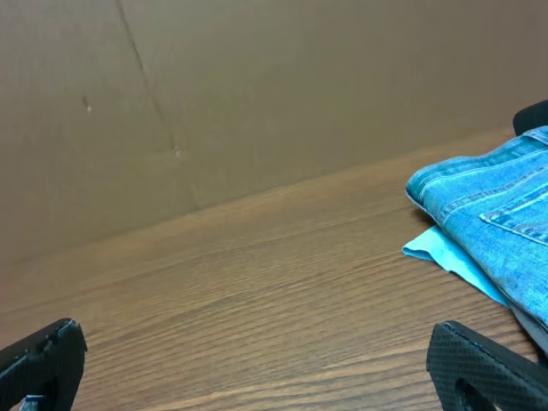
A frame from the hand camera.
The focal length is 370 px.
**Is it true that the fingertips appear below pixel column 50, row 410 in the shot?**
No.

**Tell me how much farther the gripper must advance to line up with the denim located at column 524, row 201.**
Looks like 22.9cm.

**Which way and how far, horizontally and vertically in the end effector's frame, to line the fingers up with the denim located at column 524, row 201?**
The gripper should go 23.8cm to the right and 6.3cm down.

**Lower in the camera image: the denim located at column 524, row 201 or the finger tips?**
The finger tips are lower in the camera image.

